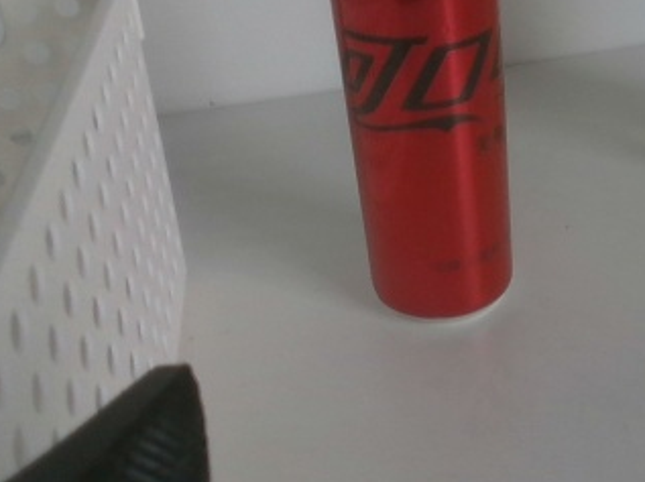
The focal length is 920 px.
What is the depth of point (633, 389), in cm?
31.9
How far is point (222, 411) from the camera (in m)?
0.324
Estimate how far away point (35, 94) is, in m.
0.359
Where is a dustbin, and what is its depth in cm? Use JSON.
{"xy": [3, 228], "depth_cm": 17.1}
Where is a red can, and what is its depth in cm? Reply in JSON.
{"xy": [424, 108], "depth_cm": 29.5}
